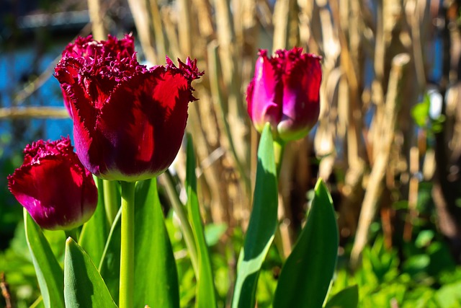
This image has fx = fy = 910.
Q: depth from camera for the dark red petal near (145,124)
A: About 48.9 centimeters
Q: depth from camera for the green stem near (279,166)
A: About 62.6 centimeters
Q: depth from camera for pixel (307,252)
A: About 61.2 centimeters
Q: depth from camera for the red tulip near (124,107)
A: About 48.5 centimeters
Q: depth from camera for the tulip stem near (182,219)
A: About 67.4 centimeters
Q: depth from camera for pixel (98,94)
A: About 48.6 centimeters
